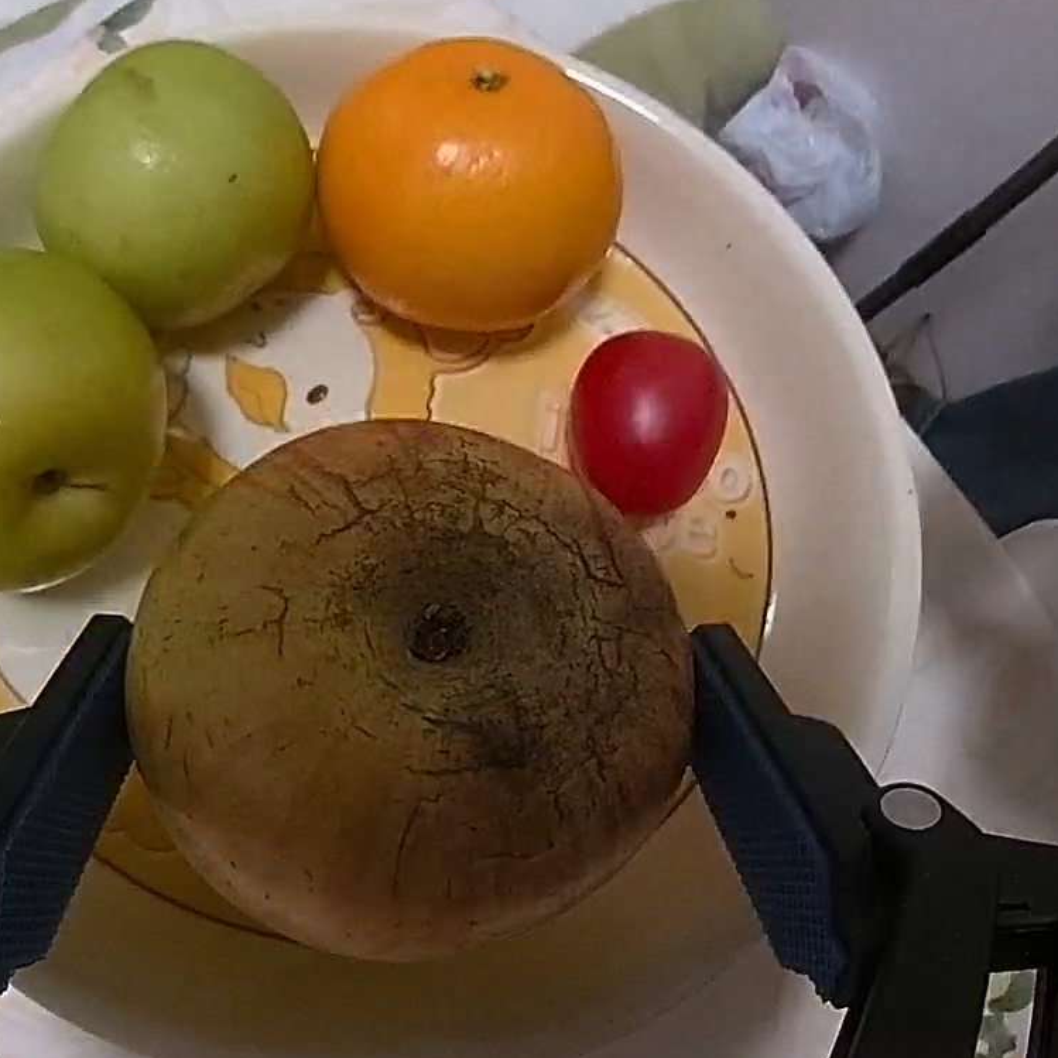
How far away from the viewer does the plate at 801,543 sit? Use a full sentence. -> From the viewpoint of this photo, the plate at 801,543 is 15.7 cm away.
gripper aperture needed for the orange at 472,192? Use a full sentence. -> In reality, the orange at 472,192 is 5.5 cm wide.
Distance, the orange at 472,192 to the plate at 801,543? Use a full sentence. -> In the real scene, the orange at 472,192 and the plate at 801,543 are separated by 9.2 cm, point to point.
